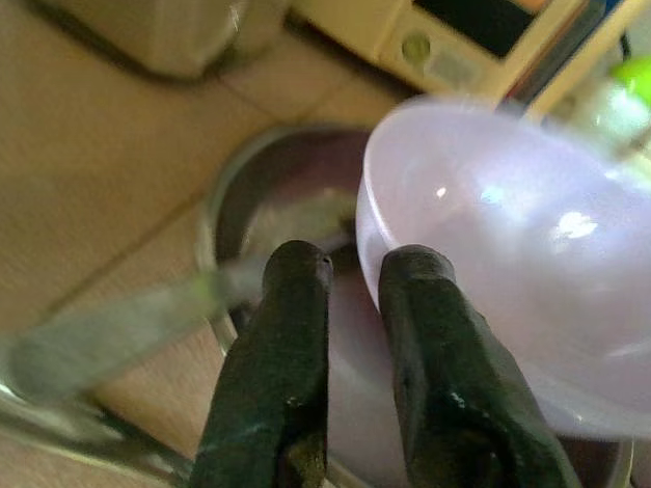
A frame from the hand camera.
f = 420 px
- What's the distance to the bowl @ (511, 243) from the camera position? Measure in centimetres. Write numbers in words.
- Twenty centimetres
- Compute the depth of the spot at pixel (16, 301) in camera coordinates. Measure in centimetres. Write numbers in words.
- Thirteen centimetres
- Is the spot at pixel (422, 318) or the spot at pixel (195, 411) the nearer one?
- The spot at pixel (422, 318)
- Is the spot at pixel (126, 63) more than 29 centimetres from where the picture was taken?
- No
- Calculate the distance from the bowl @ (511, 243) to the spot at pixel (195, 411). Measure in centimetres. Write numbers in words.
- Fifteen centimetres
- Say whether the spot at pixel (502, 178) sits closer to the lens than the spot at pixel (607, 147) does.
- Yes
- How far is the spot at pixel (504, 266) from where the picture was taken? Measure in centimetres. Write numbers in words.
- Nineteen centimetres
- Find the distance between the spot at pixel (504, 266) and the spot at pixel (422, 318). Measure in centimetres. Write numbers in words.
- Fourteen centimetres
